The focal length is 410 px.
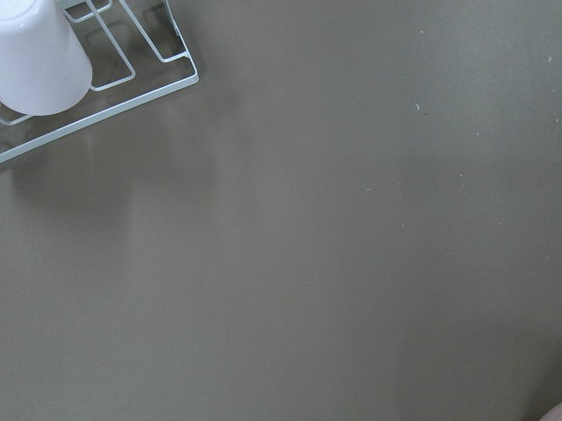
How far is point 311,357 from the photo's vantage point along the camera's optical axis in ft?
1.27

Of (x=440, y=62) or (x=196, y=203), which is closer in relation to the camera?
(x=196, y=203)

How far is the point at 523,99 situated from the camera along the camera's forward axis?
43.9cm

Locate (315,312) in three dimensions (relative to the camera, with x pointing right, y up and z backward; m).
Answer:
(0.033, -0.096, -0.393)

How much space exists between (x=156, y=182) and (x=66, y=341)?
0.17 meters

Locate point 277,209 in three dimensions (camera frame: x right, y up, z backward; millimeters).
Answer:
(-4, 4, -405)

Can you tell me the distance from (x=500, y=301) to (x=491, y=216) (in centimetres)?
8.6

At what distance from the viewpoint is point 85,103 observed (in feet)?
1.33

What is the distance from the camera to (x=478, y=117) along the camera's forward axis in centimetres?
43.3

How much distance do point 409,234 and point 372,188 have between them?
59 millimetres

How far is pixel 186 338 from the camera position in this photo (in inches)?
15.04

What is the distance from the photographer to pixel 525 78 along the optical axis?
0.44 meters

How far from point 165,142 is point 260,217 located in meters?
0.12

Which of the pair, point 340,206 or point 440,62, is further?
point 440,62

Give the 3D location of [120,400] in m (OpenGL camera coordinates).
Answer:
(-0.146, -0.171, -0.371)

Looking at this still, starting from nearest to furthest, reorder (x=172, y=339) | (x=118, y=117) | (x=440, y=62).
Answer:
1. (x=172, y=339)
2. (x=118, y=117)
3. (x=440, y=62)

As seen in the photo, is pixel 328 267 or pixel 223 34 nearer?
pixel 328 267

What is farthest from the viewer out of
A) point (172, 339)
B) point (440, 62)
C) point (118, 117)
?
point (440, 62)

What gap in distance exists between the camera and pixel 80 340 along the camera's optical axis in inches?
14.80

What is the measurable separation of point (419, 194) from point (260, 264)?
176 millimetres

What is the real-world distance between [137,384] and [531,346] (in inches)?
15.00

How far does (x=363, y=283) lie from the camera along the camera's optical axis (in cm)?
40.0

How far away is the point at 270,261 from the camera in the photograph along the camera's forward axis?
1.304 feet
